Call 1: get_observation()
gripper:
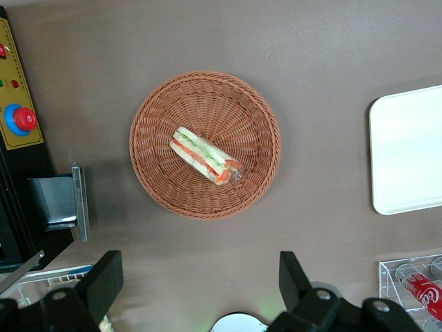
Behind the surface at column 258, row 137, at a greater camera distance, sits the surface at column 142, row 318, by 15.5cm.
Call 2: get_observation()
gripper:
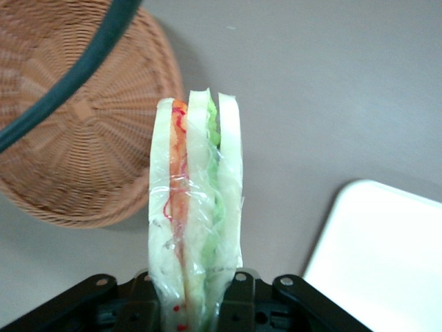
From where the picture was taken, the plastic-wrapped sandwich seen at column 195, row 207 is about 11.8cm away.
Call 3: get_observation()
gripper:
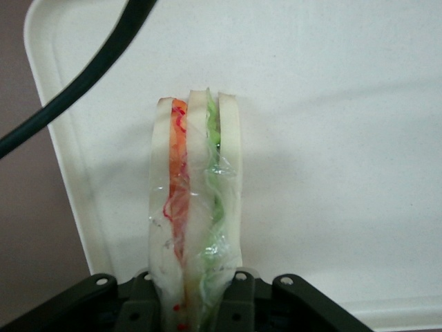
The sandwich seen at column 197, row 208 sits 12.5cm from the camera.
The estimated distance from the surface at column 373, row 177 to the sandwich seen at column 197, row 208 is 13.2cm.
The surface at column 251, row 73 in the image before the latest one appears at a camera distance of 32.6cm.
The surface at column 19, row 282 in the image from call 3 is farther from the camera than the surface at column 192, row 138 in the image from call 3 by 8.5cm.
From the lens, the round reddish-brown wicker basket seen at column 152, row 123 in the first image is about 53.7cm away.
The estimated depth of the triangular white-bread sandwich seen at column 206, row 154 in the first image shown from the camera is 47.7cm.
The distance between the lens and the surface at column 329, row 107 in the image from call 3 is 17.7cm.
